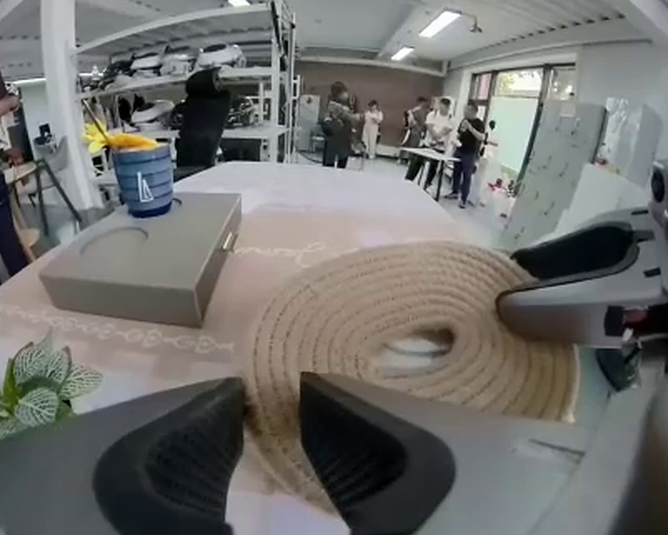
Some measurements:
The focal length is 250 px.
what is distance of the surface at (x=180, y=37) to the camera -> About 139 centimetres from the camera.
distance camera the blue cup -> Roughly 23 centimetres from the viewpoint.
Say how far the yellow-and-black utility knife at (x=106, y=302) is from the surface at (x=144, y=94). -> I don't see any yellow-and-black utility knife in this image.
